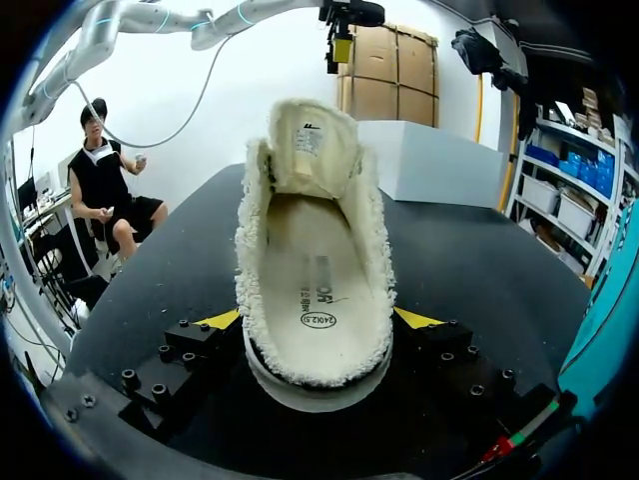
For this image, determine the depth of the insole at x=315, y=285.
=> approx. 123mm
Am I right that the shoe at x=311, y=230 is closer to the camera than the white box at x=439, y=165, or not?
=> yes
Is the spot at pixel x=419, y=263 nearer than 300mm to the camera or not?
=> yes
what depth is the tongue at x=305, y=145 at
=> approx. 158mm
Is the spot at pixel x=350, y=76 more remote from the camera than the spot at pixel x=315, y=162?
=> yes
Of the spot at pixel x=215, y=93 and the spot at pixel x=447, y=144, which one is farther from the camera?
=> the spot at pixel x=215, y=93
When you look at this photo, can you tell me which of the two, the spot at pixel x=184, y=274 or the spot at pixel x=424, y=171, is positioned farther away from the camera that took it?
=> the spot at pixel x=424, y=171
